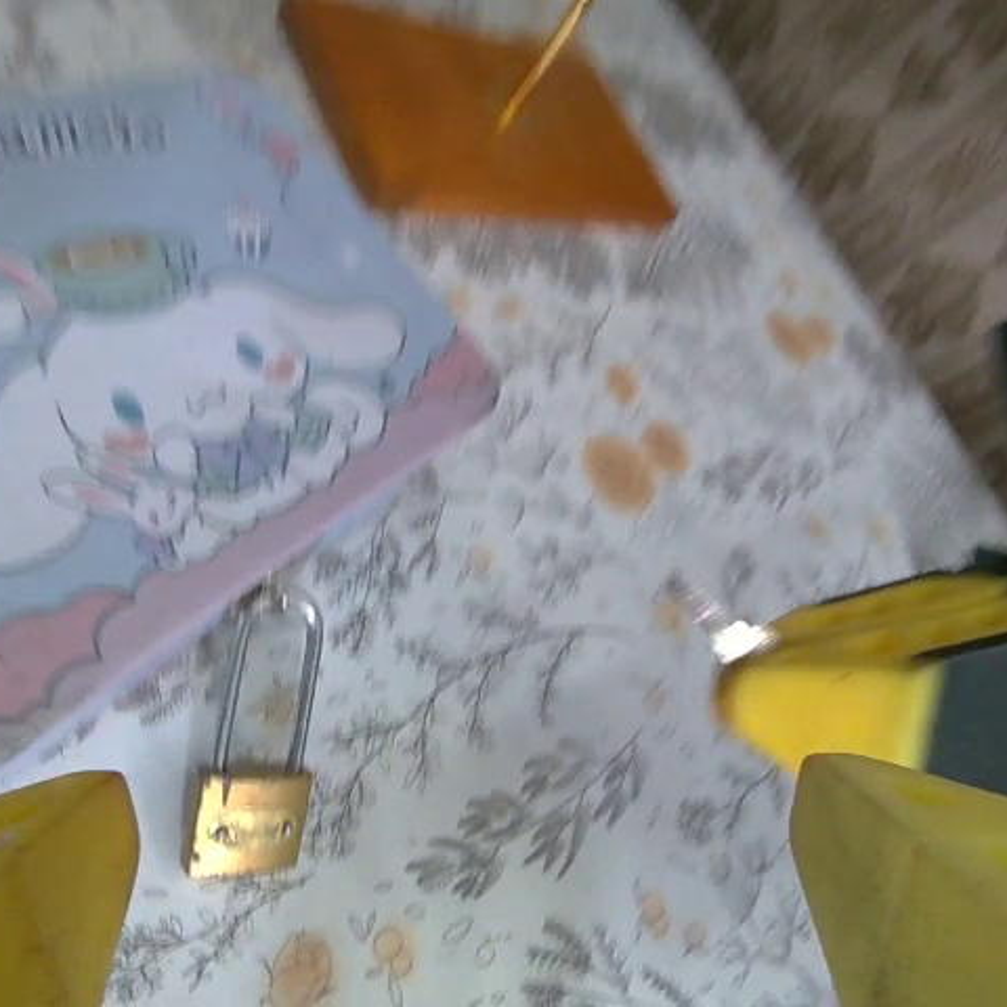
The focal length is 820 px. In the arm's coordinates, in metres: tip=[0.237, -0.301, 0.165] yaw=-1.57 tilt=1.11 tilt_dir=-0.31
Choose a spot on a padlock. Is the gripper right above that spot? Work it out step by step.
Padlock: at (256, 735)
Going straight down, the gripper lands at: (151, 922)
Offset right in the image ≈ 0.021 m
Offset up in the image ≈ 0.049 m
Image right, in the arm's axes = (cos(yaw), sin(yaw)) = (cos(-1.57), sin(-1.57)) = (0.001, -1.000)
Image up, in the arm's axes = (-sin(yaw), cos(yaw)) = (1.000, 0.001)
Move = offset right · image right + offset up · image up = 0.021 · (0.001, -1.000) + 0.049 · (1.000, 0.001) = (0.049, -0.021) m
Goal = tip + move = (0.237, -0.301) + (0.049, -0.021) = (0.286, -0.322) m
Length of the move = √(0.049² + (-0.021)²) = 0.053 m
Lined up (within 0.02 m)? 0.053 ≥ 0.02, so no
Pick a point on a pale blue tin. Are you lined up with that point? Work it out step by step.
Pale blue tin: at (87, 464)
Going straight down, the gripper lands at: (151, 922)
Offset right in the image ≈ -0.045 m
Offset up in the image ≈ 0.074 m
Image right, in the arm's axes = (cos(yaw), sin(yaw)) = (cos(-1.57), sin(-1.57)) = (0.001, -1.000)
Image up, in the arm's axes = (-sin(yaw), cos(yaw)) = (1.000, 0.001)
Move = offset right · image right + offset up · image up = -0.045 · (0.001, -1.000) + 0.074 · (1.000, 0.001) = (0.074, 0.045) m
Goal = tip + move = (0.237, -0.301) + (0.074, 0.045) = (0.311, -0.256) m
Length of the move = √(0.074² + 0.045²) = 0.087 m
Lined up (within 0.02 m)? 0.087 ≥ 0.02, so no
